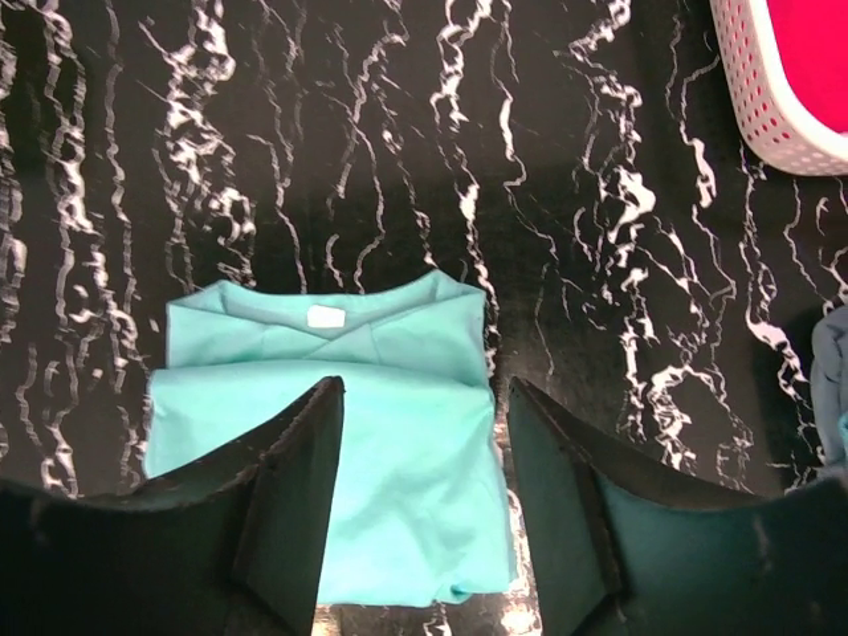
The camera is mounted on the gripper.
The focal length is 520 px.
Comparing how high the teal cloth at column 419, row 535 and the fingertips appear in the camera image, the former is lower.
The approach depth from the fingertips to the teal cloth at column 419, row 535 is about 3 cm.
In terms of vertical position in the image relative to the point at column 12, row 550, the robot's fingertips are further up.
